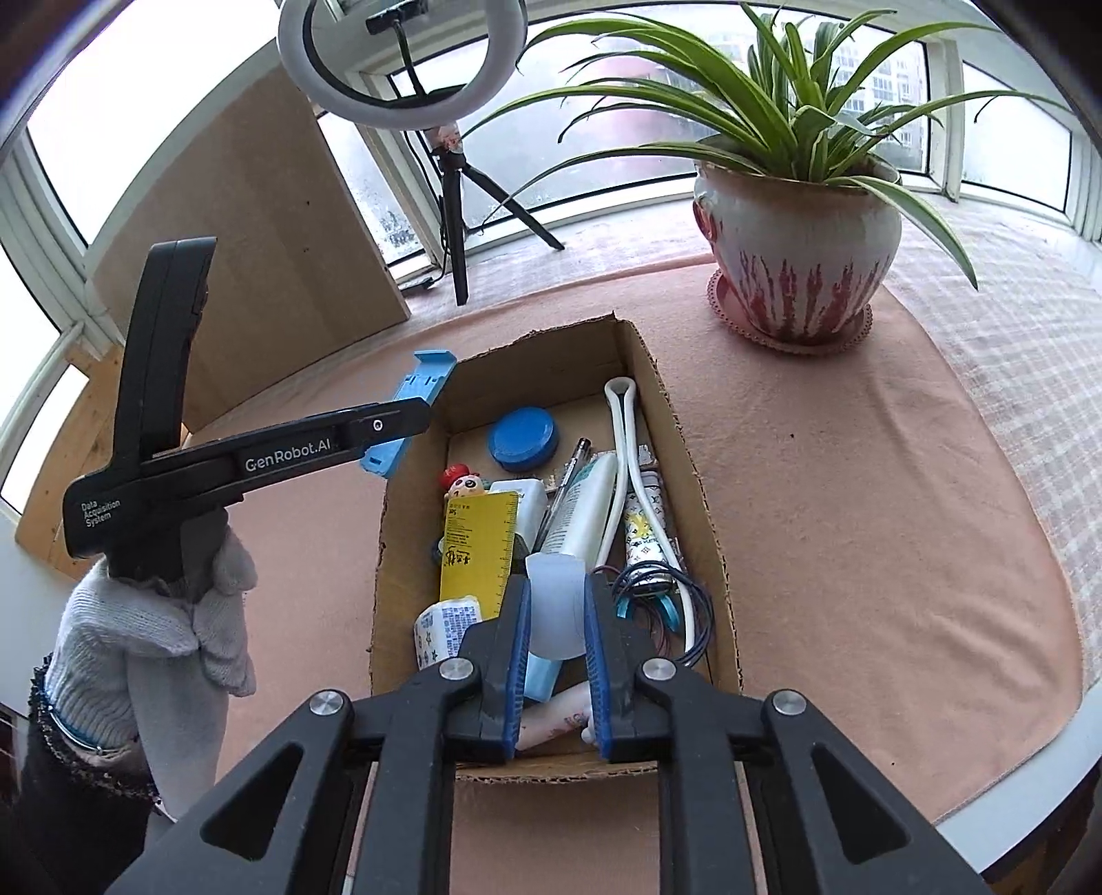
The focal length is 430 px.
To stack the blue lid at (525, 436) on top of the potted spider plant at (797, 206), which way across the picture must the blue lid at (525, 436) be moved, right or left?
right

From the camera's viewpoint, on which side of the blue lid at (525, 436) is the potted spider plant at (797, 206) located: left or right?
right

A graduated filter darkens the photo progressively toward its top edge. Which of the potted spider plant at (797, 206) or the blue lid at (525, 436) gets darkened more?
the potted spider plant

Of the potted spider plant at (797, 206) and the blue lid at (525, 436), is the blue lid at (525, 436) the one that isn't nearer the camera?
yes

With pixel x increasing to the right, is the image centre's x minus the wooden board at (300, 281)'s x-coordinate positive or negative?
positive

